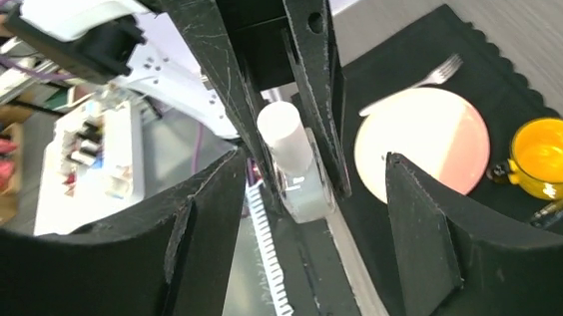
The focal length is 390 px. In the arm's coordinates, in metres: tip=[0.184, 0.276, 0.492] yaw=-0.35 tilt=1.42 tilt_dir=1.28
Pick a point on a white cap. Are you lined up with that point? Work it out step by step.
White cap: pixel (281, 126)
Where the gripper would land if lowered straight down: (313, 157)
Gap right in the image ~ -0.006 m
Gap up in the image ~ 0.006 m
Image right, in the arm's axes = (cos(yaw), sin(yaw)) = (cos(-0.35), sin(-0.35)) = (0.939, -0.343)
Image up, in the arm's axes = (-sin(yaw), cos(yaw)) = (0.343, 0.939)
Move = gap right * image right + gap up * image up = -0.006 * (0.939, -0.343) + 0.006 * (0.343, 0.939) = (-0.004, 0.008) m
New position = tip + move = (0.184, 0.276) + (-0.004, 0.008) = (0.180, 0.284) m
Distance to move = sqrt((-0.004)**2 + 0.008**2) = 0.009 m
Lined up (within 0.02 m)? 0.009 < 0.02, so yes
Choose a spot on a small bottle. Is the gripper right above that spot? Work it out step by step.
Small bottle: pixel (302, 184)
Where the gripper would land if lowered straight down: (313, 157)
Gap right in the image ~ -0.012 m
Gap up in the image ~ -0.003 m
Image right, in the arm's axes = (cos(yaw), sin(yaw)) = (cos(-0.35), sin(-0.35)) = (0.939, -0.343)
Image up, in the arm's axes = (-sin(yaw), cos(yaw)) = (0.343, 0.939)
Move = gap right * image right + gap up * image up = -0.012 * (0.939, -0.343) + (-0.003) * (0.343, 0.939) = (-0.012, 0.001) m
New position = tip + move = (0.184, 0.276) + (-0.012, 0.001) = (0.172, 0.277) m
Distance to move = sqrt((-0.012)**2 + 0.001**2) = 0.012 m
Lined up (within 0.02 m)? 0.012 < 0.02, so yes
